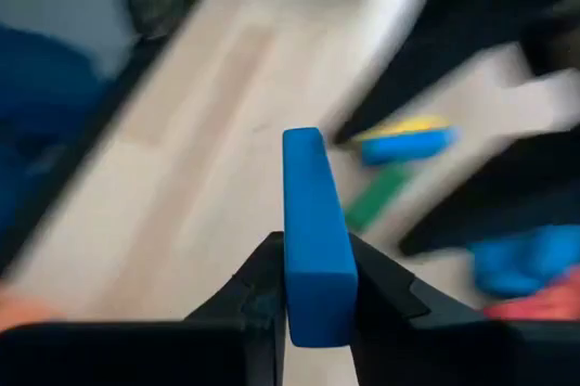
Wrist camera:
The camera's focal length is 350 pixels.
Input: Would a 3 centimeters slot accommodate the long blue block @ [320, 260] widthwise?
Options: Yes | No
Output: Yes
